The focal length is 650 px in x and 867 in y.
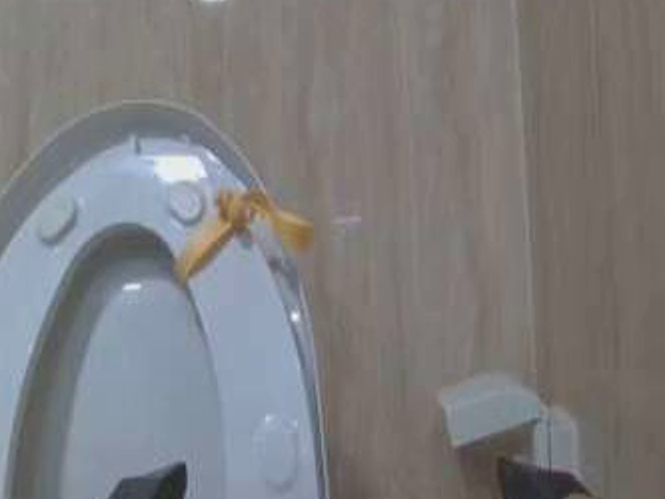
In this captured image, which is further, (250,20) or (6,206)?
(250,20)

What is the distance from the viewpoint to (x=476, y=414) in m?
0.794

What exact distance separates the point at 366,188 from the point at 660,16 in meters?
0.443

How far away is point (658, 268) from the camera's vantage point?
58.9 centimetres

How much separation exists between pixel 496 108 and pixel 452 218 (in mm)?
134

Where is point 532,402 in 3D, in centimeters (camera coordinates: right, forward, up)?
(24.4, 79.4, -14.0)

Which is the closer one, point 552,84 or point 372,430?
point 552,84

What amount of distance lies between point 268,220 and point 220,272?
0.058 meters

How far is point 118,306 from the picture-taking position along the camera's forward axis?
2.137 feet

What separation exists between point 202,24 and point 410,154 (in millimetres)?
330

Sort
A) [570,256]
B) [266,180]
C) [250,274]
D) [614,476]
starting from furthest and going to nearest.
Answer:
1. [266,180]
2. [570,256]
3. [614,476]
4. [250,274]

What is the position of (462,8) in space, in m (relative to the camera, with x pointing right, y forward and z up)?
(0.186, 0.950, 0.260)

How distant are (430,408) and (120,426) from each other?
460 mm

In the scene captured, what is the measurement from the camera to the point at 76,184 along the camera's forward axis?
65.0 centimetres

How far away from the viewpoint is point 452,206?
94.1 centimetres

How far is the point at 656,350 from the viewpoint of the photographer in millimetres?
594

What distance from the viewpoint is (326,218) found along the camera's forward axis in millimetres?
933

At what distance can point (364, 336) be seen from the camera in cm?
93.4

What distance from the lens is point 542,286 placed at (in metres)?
0.892

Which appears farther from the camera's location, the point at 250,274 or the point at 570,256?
the point at 570,256

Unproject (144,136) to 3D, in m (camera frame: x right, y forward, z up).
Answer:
(-0.194, 0.669, 0.088)

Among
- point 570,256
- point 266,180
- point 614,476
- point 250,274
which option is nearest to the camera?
point 250,274

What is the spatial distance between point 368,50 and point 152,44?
0.311 metres
